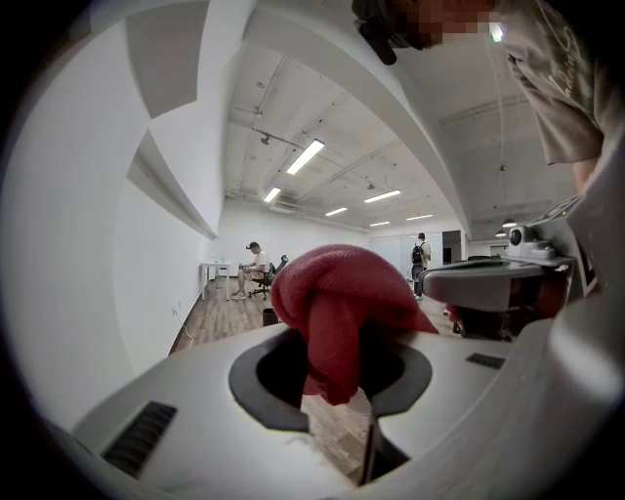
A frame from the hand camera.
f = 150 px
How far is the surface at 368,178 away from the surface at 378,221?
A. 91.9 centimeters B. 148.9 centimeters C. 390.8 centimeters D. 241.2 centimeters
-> D.
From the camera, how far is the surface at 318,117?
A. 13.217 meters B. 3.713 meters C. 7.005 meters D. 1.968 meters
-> D.
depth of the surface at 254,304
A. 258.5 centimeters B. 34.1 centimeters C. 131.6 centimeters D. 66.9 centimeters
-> A.
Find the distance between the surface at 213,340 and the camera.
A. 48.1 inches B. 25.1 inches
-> A.
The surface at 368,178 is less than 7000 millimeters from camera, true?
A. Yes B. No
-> A.
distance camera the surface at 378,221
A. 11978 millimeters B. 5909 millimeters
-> B.
